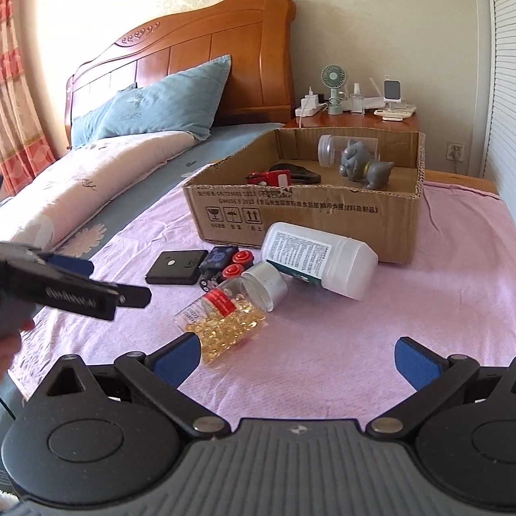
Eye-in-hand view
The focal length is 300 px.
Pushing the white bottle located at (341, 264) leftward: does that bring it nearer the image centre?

yes

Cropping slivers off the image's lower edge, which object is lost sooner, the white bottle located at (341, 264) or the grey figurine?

the white bottle

